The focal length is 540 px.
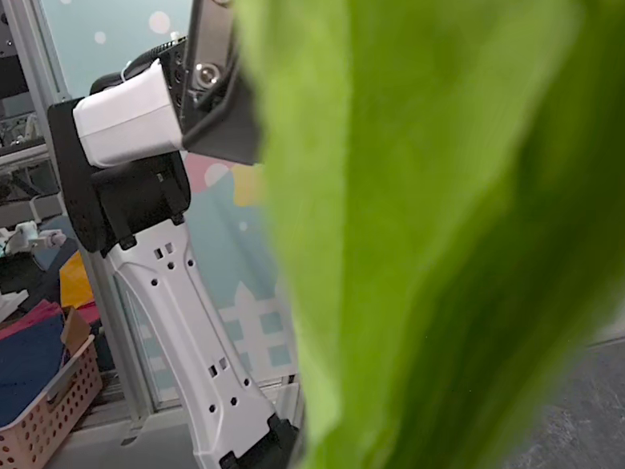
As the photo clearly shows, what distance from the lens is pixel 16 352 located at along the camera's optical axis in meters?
0.904

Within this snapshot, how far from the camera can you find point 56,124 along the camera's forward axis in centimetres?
44.0

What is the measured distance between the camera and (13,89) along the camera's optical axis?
2.886 feet

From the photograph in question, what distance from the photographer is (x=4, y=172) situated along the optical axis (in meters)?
0.895

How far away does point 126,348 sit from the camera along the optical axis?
84.8cm

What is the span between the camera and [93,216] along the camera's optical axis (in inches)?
17.95

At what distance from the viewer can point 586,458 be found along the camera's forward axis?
58.0 centimetres

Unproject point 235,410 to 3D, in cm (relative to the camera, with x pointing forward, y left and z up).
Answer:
(48.4, 5.9, -12.7)

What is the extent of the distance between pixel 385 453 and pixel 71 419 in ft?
3.008

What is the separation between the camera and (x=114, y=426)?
0.875 meters

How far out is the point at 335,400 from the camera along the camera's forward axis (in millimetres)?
68

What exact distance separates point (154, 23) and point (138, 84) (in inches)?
16.17

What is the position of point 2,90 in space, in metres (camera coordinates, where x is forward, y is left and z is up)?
(0.871, 0.481, 0.219)

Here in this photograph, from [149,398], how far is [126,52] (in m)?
0.472

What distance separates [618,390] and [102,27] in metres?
0.775

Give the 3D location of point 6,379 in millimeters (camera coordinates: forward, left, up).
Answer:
(879, 434, -181)

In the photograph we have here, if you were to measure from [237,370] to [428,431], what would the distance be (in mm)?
440
